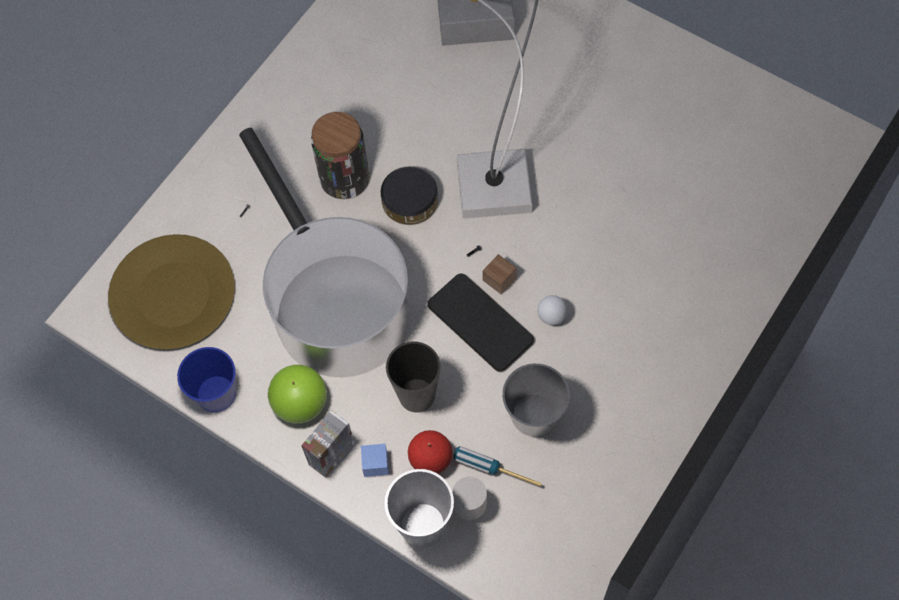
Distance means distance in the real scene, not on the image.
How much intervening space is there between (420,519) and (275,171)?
53.0 centimetres

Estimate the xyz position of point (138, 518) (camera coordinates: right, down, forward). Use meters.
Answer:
(-0.619, 0.434, 2.726)

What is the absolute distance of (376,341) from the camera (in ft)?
6.134

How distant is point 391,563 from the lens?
8.779 feet

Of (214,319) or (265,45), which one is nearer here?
(214,319)

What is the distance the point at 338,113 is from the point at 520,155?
0.931ft

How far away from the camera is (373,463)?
73.27 inches

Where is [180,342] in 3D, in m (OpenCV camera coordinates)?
(-0.385, 0.061, 1.962)

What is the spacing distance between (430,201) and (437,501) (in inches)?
17.89

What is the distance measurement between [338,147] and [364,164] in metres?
0.079

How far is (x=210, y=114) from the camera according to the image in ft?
10.216

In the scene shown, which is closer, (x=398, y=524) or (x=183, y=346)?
(x=398, y=524)

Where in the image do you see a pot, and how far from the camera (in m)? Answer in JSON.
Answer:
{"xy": [332, 286], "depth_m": 2.006}

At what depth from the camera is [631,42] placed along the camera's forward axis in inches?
85.63

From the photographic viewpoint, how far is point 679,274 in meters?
2.004

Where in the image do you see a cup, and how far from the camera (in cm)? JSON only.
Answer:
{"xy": [419, 506], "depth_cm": 186.5}

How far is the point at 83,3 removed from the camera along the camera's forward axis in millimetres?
3251

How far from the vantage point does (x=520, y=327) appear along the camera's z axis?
196.7cm

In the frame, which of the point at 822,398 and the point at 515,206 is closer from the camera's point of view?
the point at 515,206
